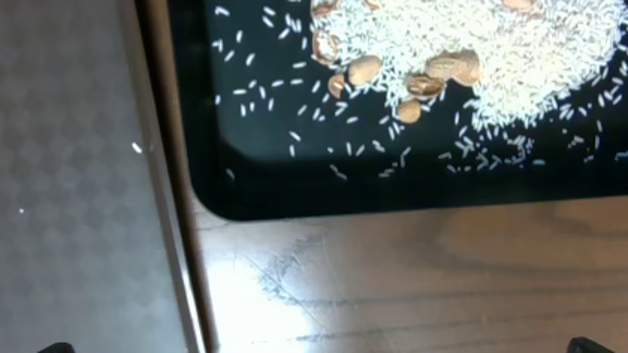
1. What's the depth of point [283, 169] in this frame? [centimetres]
28.0
2. what depth is point [85, 178] at
[centimetres]
27.9
3. Estimate the distance that separates point [41, 141] and point [85, 178]. [centimetres]
3.2
4. Guess how far point [41, 141] is from the lens. [centimetres]
27.4
5. distance from camera to point [374, 314]? [centimetres]
30.2
6. How much distance lies between point [47, 332] and point [289, 177], point to point? [centimetres]
18.3
7. Does point [51, 9] fall at a range of less than 40 centimetres from the camera? (yes/no)
yes
8. Camera distance of point [289, 177]? [centimetres]
28.1
